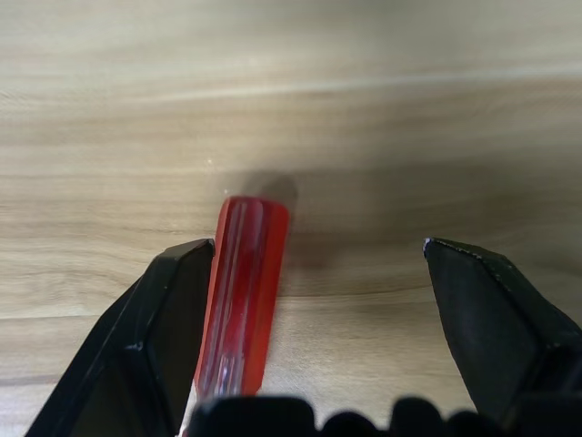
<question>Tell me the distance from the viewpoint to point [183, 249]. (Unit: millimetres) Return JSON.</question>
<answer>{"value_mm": 91}</answer>
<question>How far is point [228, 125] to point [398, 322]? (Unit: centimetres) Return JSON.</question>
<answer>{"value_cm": 9.5}</answer>
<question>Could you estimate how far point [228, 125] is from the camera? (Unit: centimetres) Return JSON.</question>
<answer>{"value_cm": 13.8}</answer>
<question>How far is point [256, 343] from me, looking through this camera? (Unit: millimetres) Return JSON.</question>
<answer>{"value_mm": 113}</answer>
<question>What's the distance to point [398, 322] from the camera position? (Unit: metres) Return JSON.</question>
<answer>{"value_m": 0.120}</answer>
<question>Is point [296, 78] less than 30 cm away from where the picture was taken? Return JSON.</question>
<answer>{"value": true}</answer>
